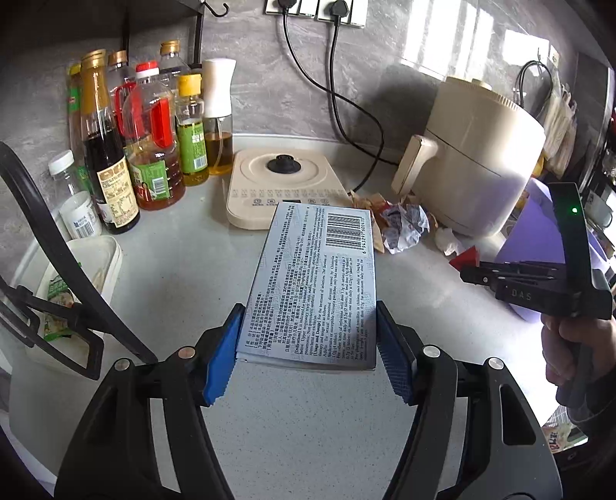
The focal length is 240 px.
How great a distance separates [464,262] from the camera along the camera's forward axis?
224 millimetres

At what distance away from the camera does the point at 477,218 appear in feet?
1.049

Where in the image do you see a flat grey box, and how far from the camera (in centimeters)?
[313, 285], 11.6 centimeters

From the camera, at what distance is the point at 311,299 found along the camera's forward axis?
11.1cm

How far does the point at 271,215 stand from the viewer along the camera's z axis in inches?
10.97

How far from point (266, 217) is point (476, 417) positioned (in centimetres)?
26.7

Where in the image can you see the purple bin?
[539, 246]

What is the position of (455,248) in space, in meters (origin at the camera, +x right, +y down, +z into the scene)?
(0.216, 0.002, 0.296)

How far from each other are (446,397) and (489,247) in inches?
16.93

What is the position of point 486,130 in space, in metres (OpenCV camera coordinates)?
(0.259, -0.169, 0.237)

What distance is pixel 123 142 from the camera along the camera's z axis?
0.221 metres

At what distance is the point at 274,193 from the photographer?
0.316 m

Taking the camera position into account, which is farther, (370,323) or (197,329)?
(197,329)

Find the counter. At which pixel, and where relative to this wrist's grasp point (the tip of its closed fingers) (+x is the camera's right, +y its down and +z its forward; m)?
[184,277], offset (-0.131, -0.002, 0.098)

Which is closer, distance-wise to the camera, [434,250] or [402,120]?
[434,250]

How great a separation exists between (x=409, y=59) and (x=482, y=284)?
43.2 cm

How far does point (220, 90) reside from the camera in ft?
0.966

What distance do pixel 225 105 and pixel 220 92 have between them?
0.083 ft

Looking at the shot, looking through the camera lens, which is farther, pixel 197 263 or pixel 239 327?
pixel 197 263

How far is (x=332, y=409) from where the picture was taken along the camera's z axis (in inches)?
6.20
